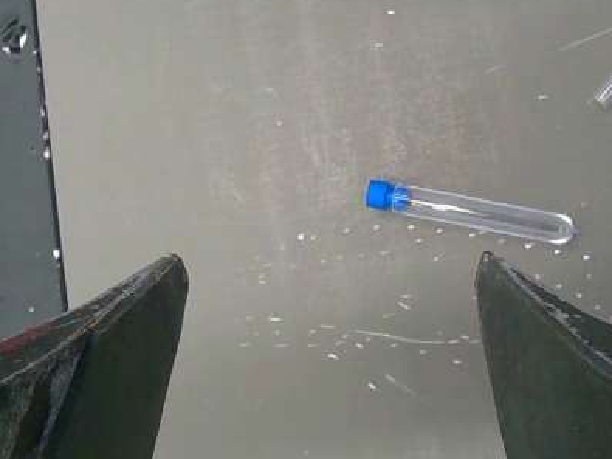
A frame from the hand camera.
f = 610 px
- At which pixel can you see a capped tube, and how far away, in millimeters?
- <470, 213>, 267 millimetres
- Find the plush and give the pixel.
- Not found.
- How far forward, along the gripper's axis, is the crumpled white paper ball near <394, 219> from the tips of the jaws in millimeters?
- Can't see any crumpled white paper ball.
